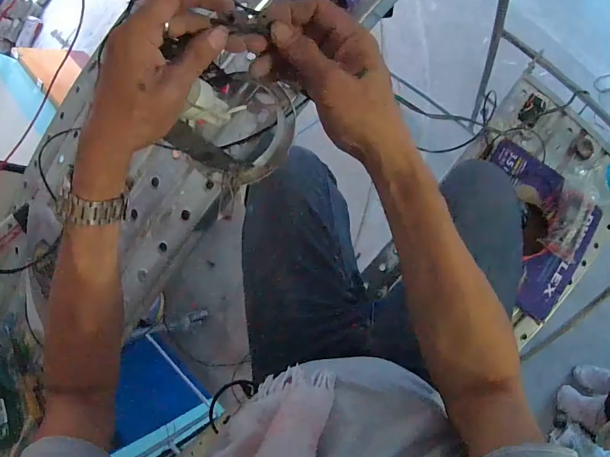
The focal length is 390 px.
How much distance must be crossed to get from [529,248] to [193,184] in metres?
0.61

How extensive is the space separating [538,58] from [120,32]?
0.88 meters

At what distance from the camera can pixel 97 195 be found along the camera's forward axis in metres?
0.27

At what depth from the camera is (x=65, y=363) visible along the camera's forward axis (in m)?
0.27

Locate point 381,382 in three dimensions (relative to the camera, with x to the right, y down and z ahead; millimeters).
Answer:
(82, 158, 378)

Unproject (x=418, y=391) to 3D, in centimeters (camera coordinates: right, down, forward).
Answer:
(12.2, 16.8, 37.0)

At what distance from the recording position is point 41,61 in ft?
7.04

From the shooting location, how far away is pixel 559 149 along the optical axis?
2.278ft

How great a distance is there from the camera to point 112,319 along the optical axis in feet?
1.02

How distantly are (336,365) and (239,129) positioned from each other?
299 millimetres

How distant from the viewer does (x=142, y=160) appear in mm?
505

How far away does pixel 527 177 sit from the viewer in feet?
2.17

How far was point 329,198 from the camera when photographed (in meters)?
0.58

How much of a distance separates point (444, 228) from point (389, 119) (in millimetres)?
99

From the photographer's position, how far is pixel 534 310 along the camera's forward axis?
0.65m

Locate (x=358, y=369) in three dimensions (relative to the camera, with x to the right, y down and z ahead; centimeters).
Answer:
(6.0, 15.1, 40.1)
